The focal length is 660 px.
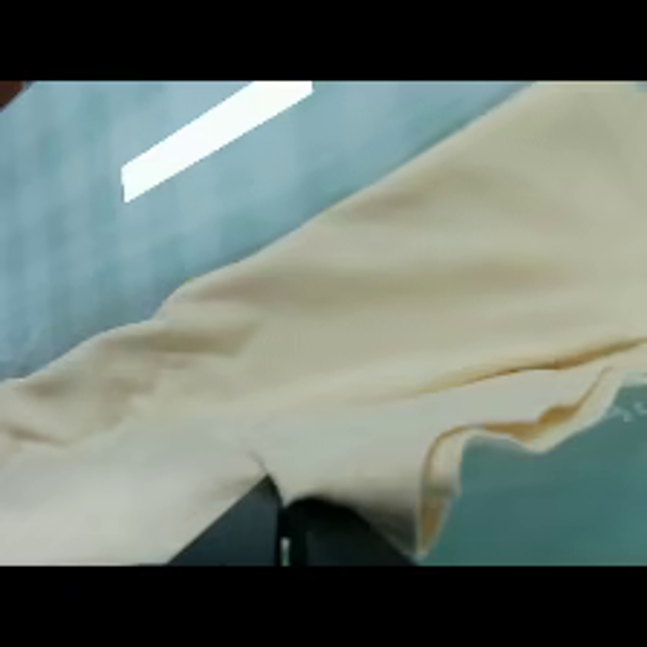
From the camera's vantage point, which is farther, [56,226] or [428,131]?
[56,226]

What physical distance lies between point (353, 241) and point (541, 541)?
18.3cm

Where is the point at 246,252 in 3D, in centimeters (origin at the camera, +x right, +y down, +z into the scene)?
(-2.3, -7.5, 46.0)

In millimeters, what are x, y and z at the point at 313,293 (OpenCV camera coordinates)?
(19, -39, 384)

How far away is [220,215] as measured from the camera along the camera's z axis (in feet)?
1.570

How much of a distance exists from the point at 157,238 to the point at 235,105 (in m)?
0.119

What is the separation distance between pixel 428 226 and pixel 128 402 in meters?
0.243

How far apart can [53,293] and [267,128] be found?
280 mm

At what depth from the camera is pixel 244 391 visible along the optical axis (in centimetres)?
41.3

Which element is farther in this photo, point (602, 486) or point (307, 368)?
point (307, 368)

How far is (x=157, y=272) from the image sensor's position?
20.59 inches

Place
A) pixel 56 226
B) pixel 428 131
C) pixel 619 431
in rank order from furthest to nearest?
pixel 56 226 > pixel 428 131 > pixel 619 431

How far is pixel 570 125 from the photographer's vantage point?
320 mm

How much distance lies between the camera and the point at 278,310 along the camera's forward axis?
39.8cm

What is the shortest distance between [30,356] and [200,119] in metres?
0.291

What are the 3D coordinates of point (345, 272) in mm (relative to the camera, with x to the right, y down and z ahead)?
(36, -49, 372)

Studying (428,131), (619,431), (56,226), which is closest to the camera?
(619,431)

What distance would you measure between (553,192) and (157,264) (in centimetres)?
30.5

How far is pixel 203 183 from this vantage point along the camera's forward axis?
1.609 feet

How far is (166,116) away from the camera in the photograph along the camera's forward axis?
516 millimetres

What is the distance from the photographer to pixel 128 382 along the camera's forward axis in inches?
18.44

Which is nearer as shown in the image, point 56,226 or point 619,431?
point 619,431

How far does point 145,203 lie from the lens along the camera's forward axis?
53.4cm
